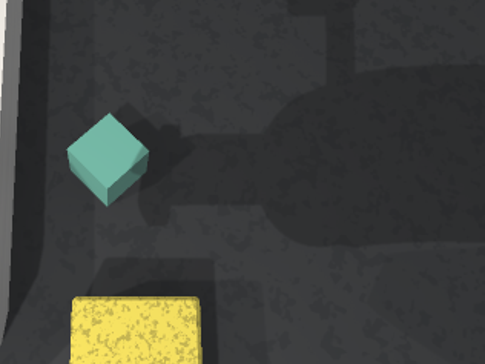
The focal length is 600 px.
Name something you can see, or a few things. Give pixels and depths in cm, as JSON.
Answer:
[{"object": "cube", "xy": [108, 159], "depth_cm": 28.6}]

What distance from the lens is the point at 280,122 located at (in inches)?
13.61

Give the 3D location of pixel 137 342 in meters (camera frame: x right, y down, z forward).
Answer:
(-0.045, 0.068, 0.251)

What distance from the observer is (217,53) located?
0.353 metres

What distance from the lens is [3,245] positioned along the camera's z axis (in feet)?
0.882

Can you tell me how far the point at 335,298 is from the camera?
12.48 inches

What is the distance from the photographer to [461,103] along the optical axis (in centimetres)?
37.4

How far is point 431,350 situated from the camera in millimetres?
318

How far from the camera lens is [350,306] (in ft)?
1.041

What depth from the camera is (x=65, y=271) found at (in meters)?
0.292
